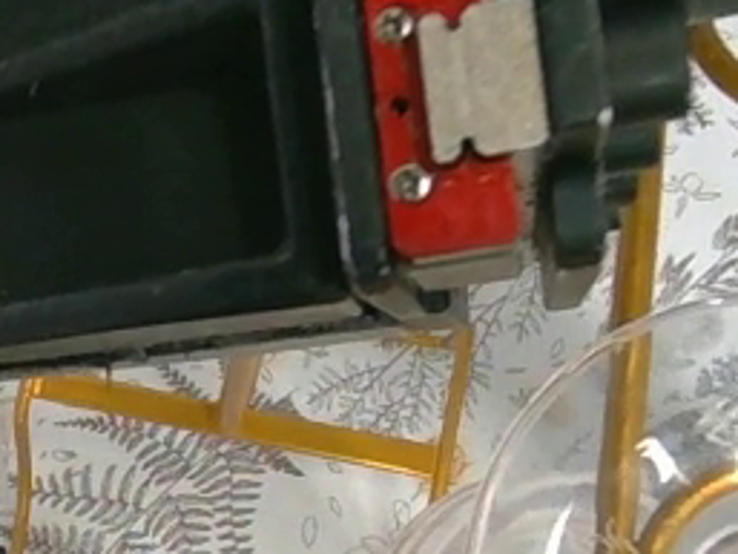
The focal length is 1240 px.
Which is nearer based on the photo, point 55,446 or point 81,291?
point 81,291

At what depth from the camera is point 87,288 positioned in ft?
0.349

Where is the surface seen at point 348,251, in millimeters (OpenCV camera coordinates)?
(-2, -2, 87)

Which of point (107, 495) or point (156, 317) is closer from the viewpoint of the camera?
point (156, 317)

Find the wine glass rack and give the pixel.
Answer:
(245, 414)

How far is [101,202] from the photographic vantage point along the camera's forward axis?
107 millimetres

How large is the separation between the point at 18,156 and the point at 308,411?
0.382 meters

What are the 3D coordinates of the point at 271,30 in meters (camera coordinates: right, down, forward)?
(-0.007, -0.018, 0.093)

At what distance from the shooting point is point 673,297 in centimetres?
51.9

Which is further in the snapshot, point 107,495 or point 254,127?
point 107,495

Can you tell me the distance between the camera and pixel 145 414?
47.7 cm

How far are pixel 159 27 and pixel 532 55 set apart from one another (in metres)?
0.033

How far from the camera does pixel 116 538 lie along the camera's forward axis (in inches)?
18.09

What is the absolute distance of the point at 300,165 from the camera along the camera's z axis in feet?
0.303

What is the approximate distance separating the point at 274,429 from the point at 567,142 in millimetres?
406

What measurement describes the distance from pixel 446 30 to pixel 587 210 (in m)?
0.015

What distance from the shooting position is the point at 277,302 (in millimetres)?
93

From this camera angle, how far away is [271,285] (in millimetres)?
93
